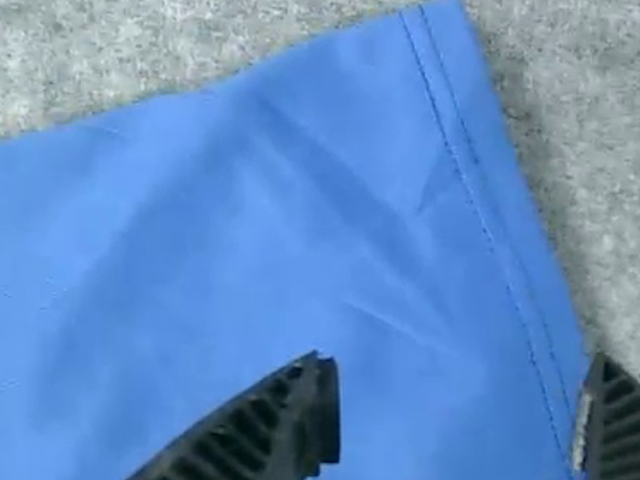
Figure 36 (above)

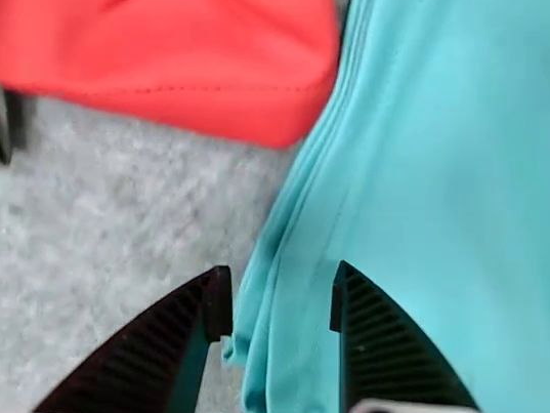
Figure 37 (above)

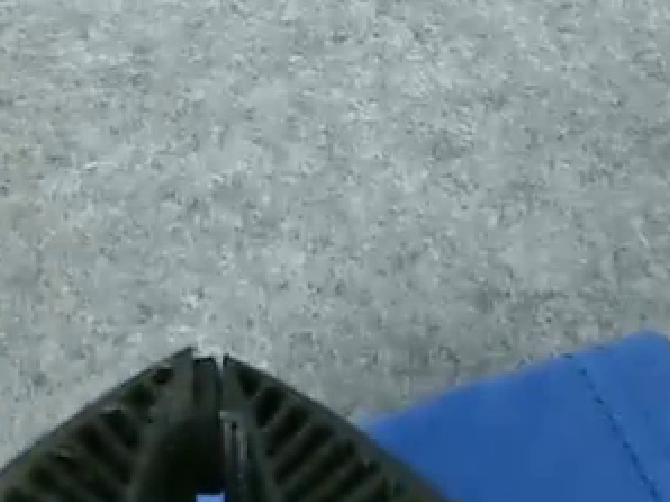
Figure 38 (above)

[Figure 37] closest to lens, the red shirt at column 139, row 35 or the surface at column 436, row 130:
The red shirt at column 139, row 35
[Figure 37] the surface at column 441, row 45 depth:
0.118 meters
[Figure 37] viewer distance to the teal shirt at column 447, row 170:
0.135 meters
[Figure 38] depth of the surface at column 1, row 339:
0.195 meters
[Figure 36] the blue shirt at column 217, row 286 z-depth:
0.218 meters
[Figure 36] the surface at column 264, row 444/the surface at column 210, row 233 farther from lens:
The surface at column 210, row 233
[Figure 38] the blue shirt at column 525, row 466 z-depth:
0.177 meters
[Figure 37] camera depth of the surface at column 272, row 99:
0.106 meters
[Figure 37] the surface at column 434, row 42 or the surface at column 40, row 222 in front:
The surface at column 434, row 42
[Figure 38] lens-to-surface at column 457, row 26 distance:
0.244 meters
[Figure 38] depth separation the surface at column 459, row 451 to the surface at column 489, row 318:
0.034 meters
